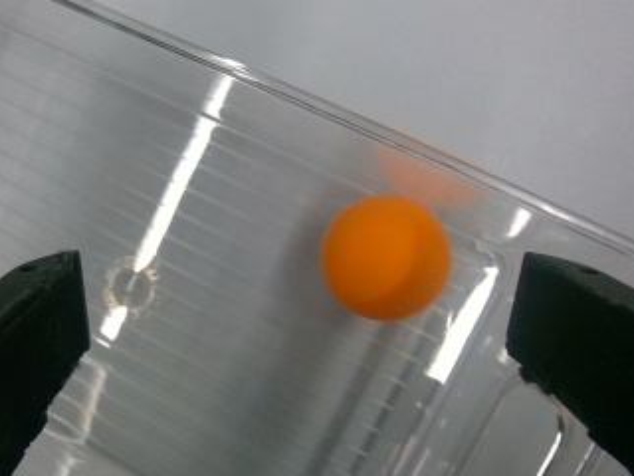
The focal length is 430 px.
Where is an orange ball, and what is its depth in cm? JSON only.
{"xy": [385, 256], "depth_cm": 12.4}
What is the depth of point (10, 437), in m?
0.063
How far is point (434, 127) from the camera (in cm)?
16.2
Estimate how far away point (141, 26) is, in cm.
18.0
